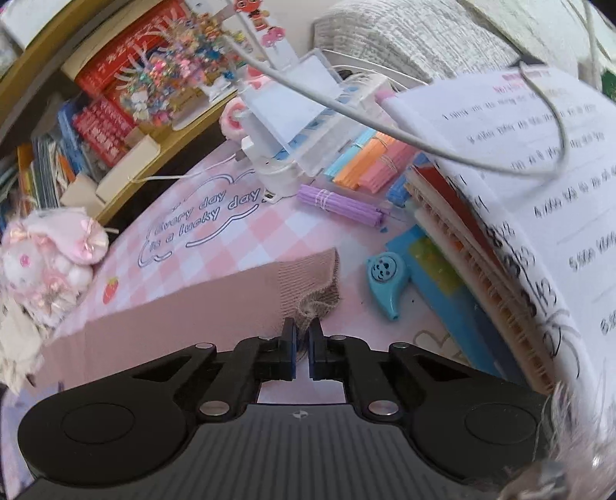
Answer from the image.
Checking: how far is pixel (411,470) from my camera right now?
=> 3.7 cm
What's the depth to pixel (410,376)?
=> 6.9 cm
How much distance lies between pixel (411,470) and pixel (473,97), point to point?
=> 18.2 cm
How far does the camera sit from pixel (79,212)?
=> 33.7 cm
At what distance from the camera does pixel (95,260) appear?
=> 34.5 cm
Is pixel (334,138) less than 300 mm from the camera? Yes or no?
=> Yes
